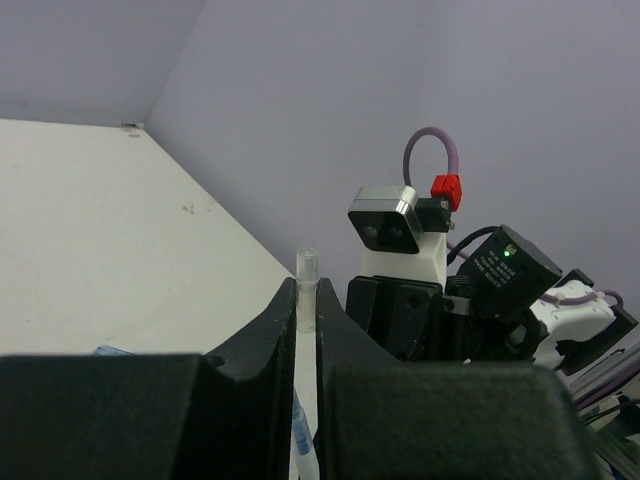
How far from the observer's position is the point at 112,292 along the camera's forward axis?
49.8 cm

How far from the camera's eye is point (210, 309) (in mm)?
583

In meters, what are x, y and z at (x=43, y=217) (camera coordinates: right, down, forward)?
(-0.380, -0.034, 0.518)

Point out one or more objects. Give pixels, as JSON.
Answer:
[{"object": "thin clear-tipped pen", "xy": [306, 268]}]

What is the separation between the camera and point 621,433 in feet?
3.741

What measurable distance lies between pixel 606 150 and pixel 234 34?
0.712 meters

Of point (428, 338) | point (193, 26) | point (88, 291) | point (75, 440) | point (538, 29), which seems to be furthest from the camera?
point (193, 26)

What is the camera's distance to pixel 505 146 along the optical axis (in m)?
0.651

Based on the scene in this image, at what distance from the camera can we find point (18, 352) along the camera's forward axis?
37.8cm

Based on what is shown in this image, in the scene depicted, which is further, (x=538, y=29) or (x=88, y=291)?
(x=538, y=29)

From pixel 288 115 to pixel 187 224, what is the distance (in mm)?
295

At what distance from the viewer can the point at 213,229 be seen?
74.7 cm

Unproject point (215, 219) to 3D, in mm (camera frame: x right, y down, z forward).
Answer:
(-221, -47, 777)

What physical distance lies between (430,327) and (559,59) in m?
0.588

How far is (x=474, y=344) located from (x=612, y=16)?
0.576 m

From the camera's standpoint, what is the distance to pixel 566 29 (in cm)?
58.9

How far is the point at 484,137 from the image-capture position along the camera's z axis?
2.166 feet

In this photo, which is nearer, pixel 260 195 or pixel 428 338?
pixel 428 338
